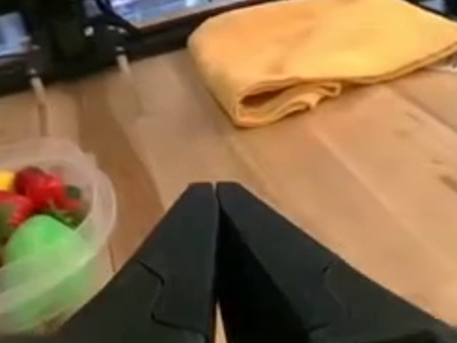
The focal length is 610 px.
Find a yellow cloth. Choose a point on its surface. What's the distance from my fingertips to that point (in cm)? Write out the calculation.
Where the fingertips would meet: pixel (221, 207), depth: about 10.9 cm
Yellow cloth: pixel (286, 49), depth: about 57.3 cm
Forward = object depth - fingertip depth = 57.3 - 10.9 = 46.4 cm
Right of the fingertips: about 10.6 cm
Down from the fingertips: about -7.0 cm
Distance = sqrt(forward^2 + right^2 + down^2) = sqrt(46.4^2 + 10.6^2 + (-7.0)^2) = 48.1 cm
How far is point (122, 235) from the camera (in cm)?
41.0
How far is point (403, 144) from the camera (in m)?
0.440
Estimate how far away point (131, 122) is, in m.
0.580
